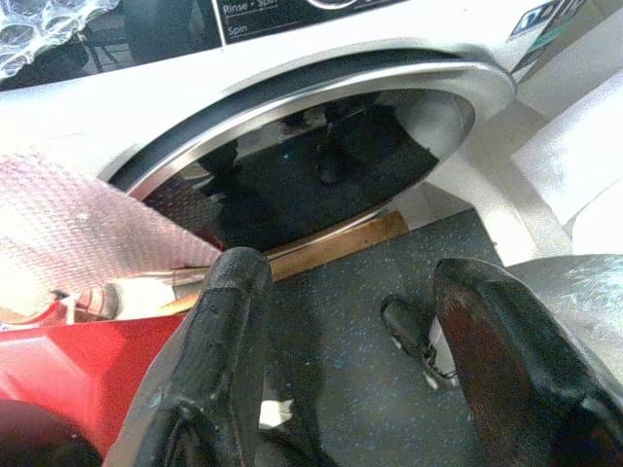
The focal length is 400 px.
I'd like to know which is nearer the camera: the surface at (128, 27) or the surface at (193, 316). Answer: the surface at (193, 316)
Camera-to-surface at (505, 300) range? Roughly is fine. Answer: 7 centimetres
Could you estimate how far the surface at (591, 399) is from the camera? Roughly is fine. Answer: 5 centimetres
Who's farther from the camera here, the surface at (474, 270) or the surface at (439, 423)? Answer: the surface at (439, 423)
